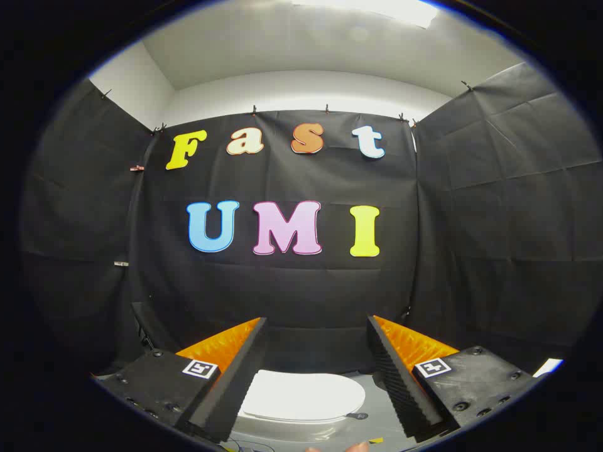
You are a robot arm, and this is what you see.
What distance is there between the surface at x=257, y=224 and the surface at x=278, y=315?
Roughly 59.8 cm.

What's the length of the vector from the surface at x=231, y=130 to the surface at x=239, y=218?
Roughly 69.1 cm.

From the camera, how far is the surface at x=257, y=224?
Roughly 109.1 cm.

